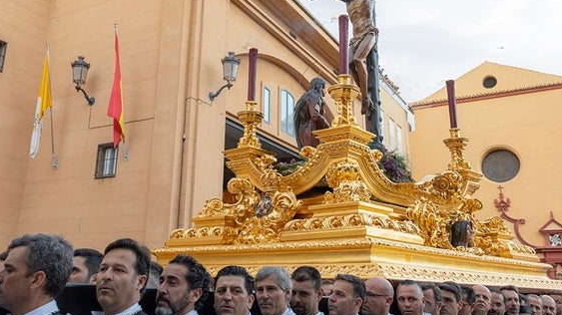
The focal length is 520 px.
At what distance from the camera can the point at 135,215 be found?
8.93 metres

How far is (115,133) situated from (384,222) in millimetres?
6003

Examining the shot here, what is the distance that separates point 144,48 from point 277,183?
19.3 feet

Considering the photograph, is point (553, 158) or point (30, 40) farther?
point (553, 158)

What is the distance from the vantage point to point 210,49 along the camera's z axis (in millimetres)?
9640

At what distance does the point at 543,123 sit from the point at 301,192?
62.7ft

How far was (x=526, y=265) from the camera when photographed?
6212mm

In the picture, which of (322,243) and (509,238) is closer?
(322,243)

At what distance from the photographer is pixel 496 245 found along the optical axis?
6.27 metres

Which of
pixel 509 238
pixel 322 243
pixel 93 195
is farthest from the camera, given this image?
pixel 93 195

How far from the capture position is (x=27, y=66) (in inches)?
420

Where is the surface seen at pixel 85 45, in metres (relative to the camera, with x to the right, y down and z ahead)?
(-4.10, -2.36, 10.60)

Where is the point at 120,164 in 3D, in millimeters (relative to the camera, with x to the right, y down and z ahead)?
(-2940, 137, 9344)

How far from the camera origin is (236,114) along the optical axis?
35.5 feet

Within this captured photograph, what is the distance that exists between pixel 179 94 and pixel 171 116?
1.36 ft

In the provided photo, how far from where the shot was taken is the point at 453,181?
5761mm

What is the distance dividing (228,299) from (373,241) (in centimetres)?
141

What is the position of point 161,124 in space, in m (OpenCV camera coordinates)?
(-2.11, -0.59, 9.00)

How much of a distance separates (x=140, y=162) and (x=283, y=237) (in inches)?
212

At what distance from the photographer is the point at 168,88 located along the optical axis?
9147 millimetres

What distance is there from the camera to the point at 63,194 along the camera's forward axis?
9.78 metres

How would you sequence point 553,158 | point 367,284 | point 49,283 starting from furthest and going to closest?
point 553,158, point 367,284, point 49,283

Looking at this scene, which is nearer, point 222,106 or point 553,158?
point 222,106
